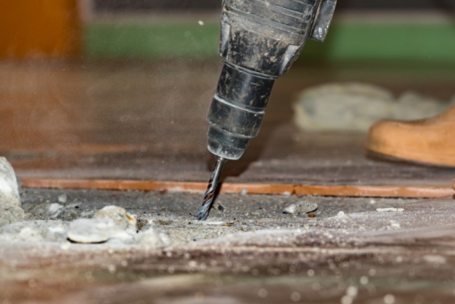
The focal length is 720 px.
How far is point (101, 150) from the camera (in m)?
1.128
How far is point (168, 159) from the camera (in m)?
1.113
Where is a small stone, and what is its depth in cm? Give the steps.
Pixel: (95, 231)
Endpoints: (68, 231), (130, 234)
Size in pixels = √((130 - 68)² + (234 - 231)²) = 62 px
Actual size ≈ 6.5 cm
Depth = focal length · actual size / size in pixels = 720 · 6.5 / 62 = 75.5 cm
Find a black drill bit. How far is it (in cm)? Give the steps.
Pixel: (211, 189)
Endpoints: (201, 220), (222, 157)
Size in pixels = √((222 - 201)² + (220 - 157)²) = 66 px
Actual size ≈ 7.8 cm
Depth = focal length · actual size / size in pixels = 720 · 7.8 / 66 = 85.1 cm
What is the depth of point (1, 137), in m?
1.071
